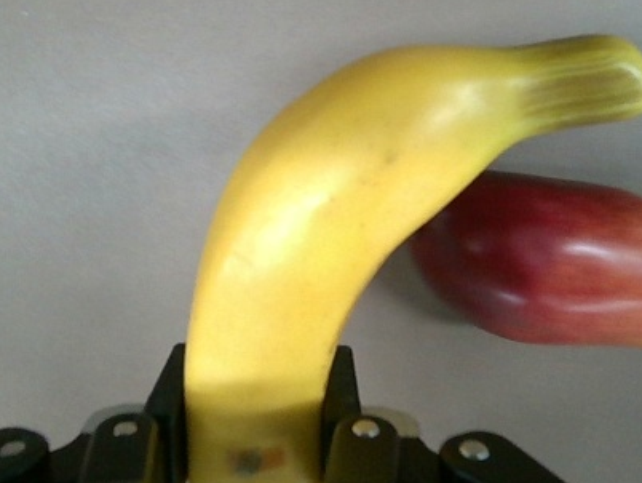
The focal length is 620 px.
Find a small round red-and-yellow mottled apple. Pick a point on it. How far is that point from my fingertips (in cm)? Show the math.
Where the fingertips would meet: pixel (260, 401), depth ~ 16.4 cm
Small round red-and-yellow mottled apple: pixel (540, 259), depth ~ 21.8 cm
Forward = object depth - fingertip depth = 21.8 - 16.4 = 5.4 cm
Right of the fingertips ~ 9.6 cm
Down from the fingertips ~ -2.9 cm
Distance = sqrt(forward**2 + right**2 + down**2) = sqrt(5.4**2 + 9.6**2 + (-2.9)**2) = 11.4 cm
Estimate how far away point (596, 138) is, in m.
0.268
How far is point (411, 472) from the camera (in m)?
0.111
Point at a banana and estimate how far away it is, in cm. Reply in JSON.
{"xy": [377, 147], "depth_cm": 11.3}
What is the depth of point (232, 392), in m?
0.123
